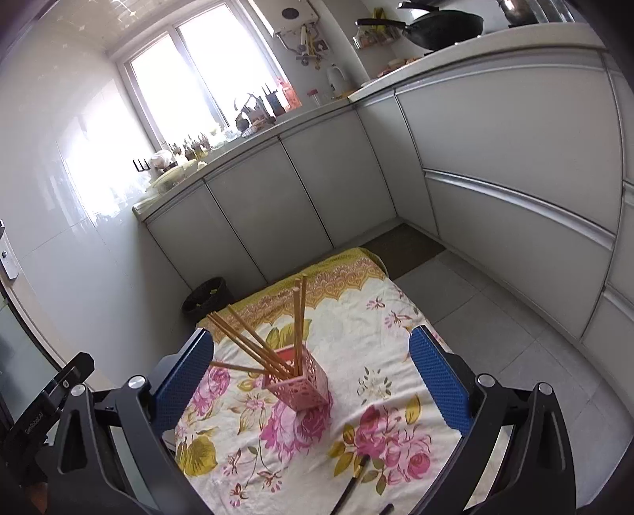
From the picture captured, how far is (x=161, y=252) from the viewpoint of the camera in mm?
1112

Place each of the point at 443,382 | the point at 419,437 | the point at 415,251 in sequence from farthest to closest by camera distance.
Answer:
1. the point at 415,251
2. the point at 419,437
3. the point at 443,382

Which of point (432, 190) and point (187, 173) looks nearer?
point (432, 190)

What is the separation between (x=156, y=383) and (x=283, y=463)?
14.45 inches

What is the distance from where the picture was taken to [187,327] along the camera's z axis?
3.386 ft

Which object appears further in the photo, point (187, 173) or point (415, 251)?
point (187, 173)

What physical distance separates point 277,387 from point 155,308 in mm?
815

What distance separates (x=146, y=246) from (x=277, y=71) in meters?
1.441

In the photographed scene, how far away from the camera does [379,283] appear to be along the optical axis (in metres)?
0.571

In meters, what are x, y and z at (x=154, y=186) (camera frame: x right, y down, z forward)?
(-0.901, -0.428, 1.134)

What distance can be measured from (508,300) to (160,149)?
87.57 inches

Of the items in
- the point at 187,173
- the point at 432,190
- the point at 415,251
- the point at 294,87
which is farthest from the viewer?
the point at 294,87

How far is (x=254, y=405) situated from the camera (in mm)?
427

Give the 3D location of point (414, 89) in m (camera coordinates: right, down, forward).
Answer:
(0.313, -0.530, 0.565)

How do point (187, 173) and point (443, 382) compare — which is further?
point (187, 173)

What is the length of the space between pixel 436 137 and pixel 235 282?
1.152m

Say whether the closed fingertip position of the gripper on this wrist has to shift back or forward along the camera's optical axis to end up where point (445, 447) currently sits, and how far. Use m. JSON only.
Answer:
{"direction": "forward", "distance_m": 0.090}

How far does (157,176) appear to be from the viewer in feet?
4.499

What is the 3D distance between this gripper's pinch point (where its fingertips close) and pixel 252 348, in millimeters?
279

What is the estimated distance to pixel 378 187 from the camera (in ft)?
3.990

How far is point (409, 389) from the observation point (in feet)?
1.062

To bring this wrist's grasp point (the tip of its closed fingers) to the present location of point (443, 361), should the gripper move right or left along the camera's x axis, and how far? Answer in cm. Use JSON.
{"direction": "right", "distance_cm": 5.0}

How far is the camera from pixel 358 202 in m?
1.231

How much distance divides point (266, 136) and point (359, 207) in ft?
1.942

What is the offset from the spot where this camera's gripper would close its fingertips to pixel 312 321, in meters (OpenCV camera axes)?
(-0.003, 0.104, 0.440)

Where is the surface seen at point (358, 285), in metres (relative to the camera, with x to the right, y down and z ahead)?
(0.113, 0.059, 0.597)

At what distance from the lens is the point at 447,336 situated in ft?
2.248
